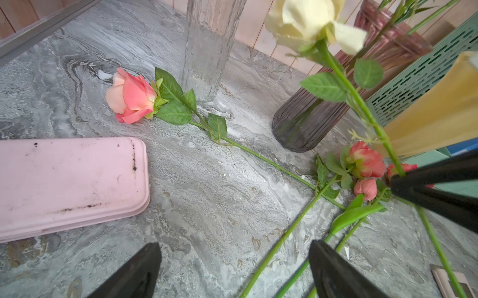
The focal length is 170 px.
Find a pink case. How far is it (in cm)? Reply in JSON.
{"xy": [72, 183], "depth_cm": 16.7}
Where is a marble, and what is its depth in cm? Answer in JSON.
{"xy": [224, 205], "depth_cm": 24.0}
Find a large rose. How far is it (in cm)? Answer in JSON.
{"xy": [132, 95], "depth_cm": 22.0}
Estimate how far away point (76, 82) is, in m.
0.251
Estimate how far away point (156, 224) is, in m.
0.201
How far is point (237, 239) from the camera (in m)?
0.224
